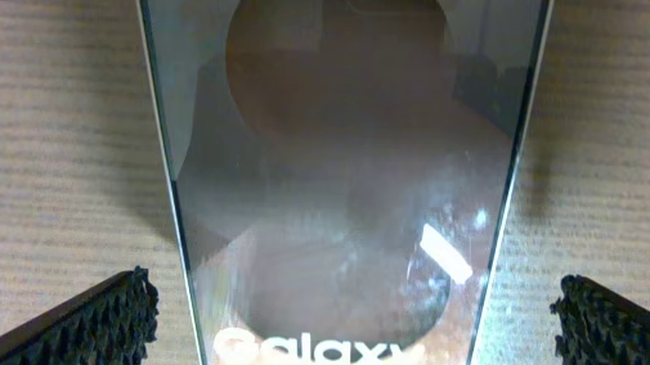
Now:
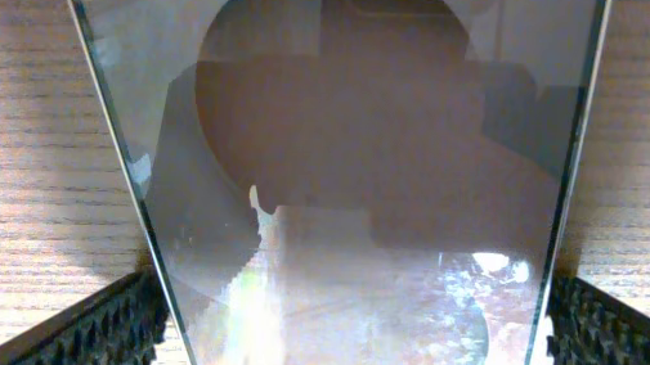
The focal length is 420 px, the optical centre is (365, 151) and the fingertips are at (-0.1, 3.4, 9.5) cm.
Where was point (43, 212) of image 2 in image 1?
[96, 163]
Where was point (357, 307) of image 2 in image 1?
[341, 247]
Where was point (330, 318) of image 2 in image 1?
[315, 256]
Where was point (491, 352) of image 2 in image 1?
[451, 295]
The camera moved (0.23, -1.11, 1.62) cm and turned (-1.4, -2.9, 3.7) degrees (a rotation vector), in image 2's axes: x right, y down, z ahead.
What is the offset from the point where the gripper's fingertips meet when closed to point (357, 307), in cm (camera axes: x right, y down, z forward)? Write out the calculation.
In image 1: (341, 247)
Lens distortion: small
Without the rotation = (341, 247) rotated by (1.4, 2.9, -3.7) degrees = (368, 237)
Disparity in y = 237 - 307 = -70 px
Pixels from centre = 237 - 151 = 86 px
Depth = (focal length * move down - pixels from centre * move ahead) / disparity = (420 * (-1.11) - 86 * 1.62) / (-70) = (-466.2 - 139.32) / (-70) = -605.52 / (-70) = 8.7 cm
Right of the camera = (x - centre x) * depth / focal length = (357 - 365) * 8.7 / 420 = -0.2 cm
Down from the camera = (y - centre y) * depth / focal length = (307 - 151) * 8.7 / 420 = 3.2 cm
Offset = (right, down, depth) - fingertips = (-0.2, 3.2, 8.7) - (-0.1, 3.4, 9.5) = (-0.1, -0.2, -0.8) cm
Between the fingers? yes
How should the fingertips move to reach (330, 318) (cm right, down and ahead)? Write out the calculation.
In image 1: (315, 256)
Lens distortion: small
Without the rotation = (315, 256) rotated by (1.4, 2.9, -3.7) degrees = (343, 247)
Disparity in y = 247 - 318 = -71 px
Pixels from centre = 247 - 151 = 96 px
Depth = (focal length * move down - pixels from centre * move ahead) / disparity = (420 * (-1.11) - 96 * 1.62) / (-71) = (-466.2 - 155.52) / (-71) = -621.72 / (-71) = 8.8 cm
Right of the camera = (x - centre x) * depth / focal length = (330 - 365) * 8.8 / 420 = -0.7 cm
Down from the camera = (y - centre y) * depth / focal length = (318 - 151) * 8.8 / 420 = 3.5 cm
Offset = (right, down, depth) - fingertips = (-0.7, 3.5, 8.8) - (-0.1, 3.4, 9.5) = (-0.6, 0.1, -0.7) cm
Between the fingers? yes
